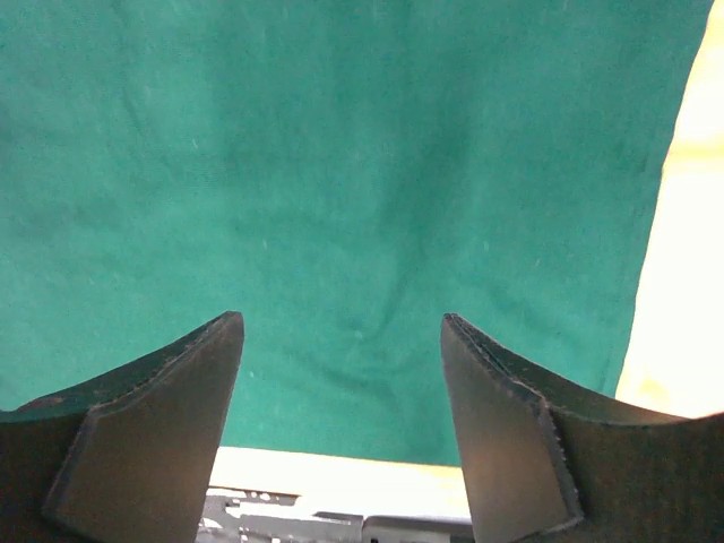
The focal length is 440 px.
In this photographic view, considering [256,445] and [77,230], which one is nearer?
[77,230]

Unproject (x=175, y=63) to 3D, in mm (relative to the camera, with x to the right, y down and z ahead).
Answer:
(-99, -110, 235)

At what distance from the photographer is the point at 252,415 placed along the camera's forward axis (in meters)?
0.311

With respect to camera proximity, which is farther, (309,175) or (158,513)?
(309,175)

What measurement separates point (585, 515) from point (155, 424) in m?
0.078

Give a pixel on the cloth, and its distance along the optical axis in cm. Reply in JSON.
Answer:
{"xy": [339, 170], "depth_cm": 24.2}

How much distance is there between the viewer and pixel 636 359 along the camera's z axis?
0.845ft

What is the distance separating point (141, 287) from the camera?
287 millimetres

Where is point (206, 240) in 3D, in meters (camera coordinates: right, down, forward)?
(-0.093, -0.017, 0.269)

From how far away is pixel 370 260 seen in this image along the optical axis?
25.8cm

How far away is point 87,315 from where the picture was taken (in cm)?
30.0

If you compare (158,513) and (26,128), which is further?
(26,128)

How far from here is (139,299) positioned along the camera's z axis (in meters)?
0.290

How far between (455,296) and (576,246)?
0.234 feet

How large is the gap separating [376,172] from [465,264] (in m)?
0.072

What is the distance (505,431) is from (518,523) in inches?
0.64

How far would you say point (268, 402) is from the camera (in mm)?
304

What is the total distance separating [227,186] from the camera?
255mm
